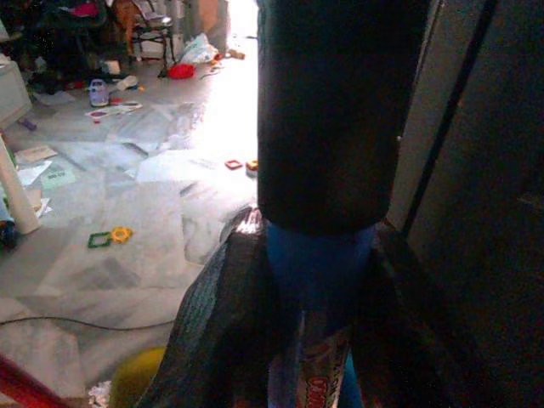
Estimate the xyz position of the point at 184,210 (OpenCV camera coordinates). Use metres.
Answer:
(-0.352, 0.037, 1.403)

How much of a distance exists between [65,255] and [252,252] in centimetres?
131.7

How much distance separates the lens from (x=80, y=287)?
106.8 centimetres

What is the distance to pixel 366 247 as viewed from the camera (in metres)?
0.065

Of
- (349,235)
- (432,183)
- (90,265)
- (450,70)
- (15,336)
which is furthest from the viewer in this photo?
(90,265)

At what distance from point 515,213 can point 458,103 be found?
19.0 cm

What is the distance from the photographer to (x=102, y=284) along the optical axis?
108.6 cm

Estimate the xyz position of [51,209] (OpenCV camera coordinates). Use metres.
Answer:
(-0.863, 0.032, 1.357)

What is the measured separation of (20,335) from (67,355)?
156 millimetres

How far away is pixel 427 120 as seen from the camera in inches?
21.21

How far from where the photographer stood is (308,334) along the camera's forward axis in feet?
0.236

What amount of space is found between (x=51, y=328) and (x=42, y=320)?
4.3 centimetres

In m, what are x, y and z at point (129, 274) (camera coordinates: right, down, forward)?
(-0.460, 0.238, 1.122)

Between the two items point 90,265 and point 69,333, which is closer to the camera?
point 69,333

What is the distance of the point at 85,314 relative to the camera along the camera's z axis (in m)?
0.995

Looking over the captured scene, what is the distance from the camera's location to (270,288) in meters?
0.064

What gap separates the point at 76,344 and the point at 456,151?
100.5 cm

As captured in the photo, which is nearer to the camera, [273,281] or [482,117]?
[273,281]

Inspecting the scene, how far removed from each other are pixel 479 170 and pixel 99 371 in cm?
95.2

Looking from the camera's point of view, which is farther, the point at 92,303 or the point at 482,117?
the point at 92,303

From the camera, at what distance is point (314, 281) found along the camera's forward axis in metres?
0.065

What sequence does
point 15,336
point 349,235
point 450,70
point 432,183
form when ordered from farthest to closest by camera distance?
point 15,336
point 432,183
point 450,70
point 349,235

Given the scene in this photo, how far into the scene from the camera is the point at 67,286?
1071 millimetres
